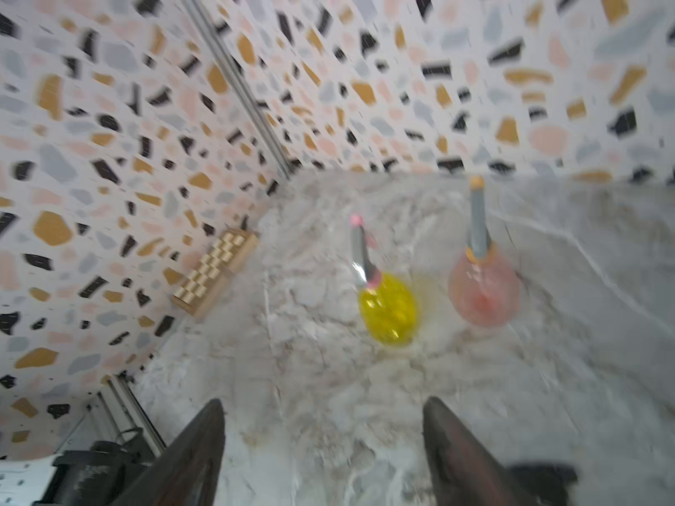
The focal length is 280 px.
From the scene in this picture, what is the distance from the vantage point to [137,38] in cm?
59.3

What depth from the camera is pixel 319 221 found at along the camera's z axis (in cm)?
71.1

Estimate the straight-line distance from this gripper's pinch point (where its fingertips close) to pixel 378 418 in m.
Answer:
0.357

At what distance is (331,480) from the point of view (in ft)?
1.251

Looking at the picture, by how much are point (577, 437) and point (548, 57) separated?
0.469 metres

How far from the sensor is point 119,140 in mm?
604

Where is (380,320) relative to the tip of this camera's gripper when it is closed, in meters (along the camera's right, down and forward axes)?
(0.065, 0.039, 0.313)

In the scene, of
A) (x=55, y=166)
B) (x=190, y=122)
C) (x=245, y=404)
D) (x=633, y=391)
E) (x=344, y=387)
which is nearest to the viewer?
(x=633, y=391)

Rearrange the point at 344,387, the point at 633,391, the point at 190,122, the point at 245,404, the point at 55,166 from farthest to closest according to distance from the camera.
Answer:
1. the point at 190,122
2. the point at 55,166
3. the point at 245,404
4. the point at 344,387
5. the point at 633,391

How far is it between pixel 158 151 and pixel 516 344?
806 millimetres

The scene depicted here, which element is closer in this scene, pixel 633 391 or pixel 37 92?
pixel 633 391

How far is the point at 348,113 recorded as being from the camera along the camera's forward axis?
2.236 ft

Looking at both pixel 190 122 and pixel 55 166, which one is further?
pixel 190 122

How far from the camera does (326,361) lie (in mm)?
485

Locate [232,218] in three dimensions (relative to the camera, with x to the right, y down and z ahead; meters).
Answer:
(-0.322, -0.097, 0.847)

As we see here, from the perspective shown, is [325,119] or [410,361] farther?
[325,119]

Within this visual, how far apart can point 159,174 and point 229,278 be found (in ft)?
0.958

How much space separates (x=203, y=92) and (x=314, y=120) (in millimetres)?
293

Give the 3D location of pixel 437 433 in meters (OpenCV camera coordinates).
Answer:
(0.029, 0.049, 0.085)

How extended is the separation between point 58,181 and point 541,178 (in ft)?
3.061

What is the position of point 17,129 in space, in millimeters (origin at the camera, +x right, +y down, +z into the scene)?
(-584, -209, 486)

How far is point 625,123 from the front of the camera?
1.447 ft

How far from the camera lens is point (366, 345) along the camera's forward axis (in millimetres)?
474

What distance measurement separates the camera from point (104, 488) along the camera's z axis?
379 millimetres

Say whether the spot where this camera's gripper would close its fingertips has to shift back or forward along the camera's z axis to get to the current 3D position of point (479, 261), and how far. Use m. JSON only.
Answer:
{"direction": "forward", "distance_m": 0.252}

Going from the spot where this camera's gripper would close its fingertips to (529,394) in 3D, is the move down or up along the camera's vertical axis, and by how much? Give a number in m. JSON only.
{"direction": "down", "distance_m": 0.112}

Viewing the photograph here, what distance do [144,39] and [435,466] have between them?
0.850 metres
